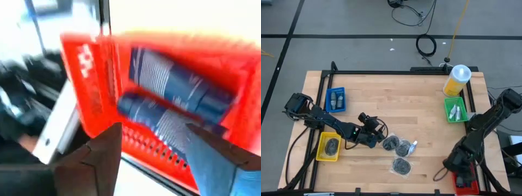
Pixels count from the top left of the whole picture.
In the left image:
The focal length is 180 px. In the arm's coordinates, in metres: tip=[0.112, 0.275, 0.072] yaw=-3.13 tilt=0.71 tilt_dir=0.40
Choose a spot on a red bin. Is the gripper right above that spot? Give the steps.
Red bin: at (96, 103)
Where the gripper would land: (178, 103)
Offset right in the picture ≈ -0.075 m
Offset up in the picture ≈ -0.024 m
Picture right, in the arm's axes = (cos(yaw), sin(yaw)) = (cos(-3.13), sin(-3.13)) = (-1.000, -0.012)
Picture up, in the arm's axes = (-sin(yaw), cos(yaw)) = (0.012, -1.000)
Move = offset right × picture right + offset up × picture up = -0.075 × (-1.000, -0.012) + (-0.024) × (0.012, -1.000) = (0.075, 0.025) m
Goal = tip + move = (0.112, 0.275) + (0.075, 0.025) = (0.187, 0.300) m
Length of the move = √(0.075² + 0.025²) = 0.079 m
Lined up (within 0.02 m)? 0.079 ≥ 0.02, so no
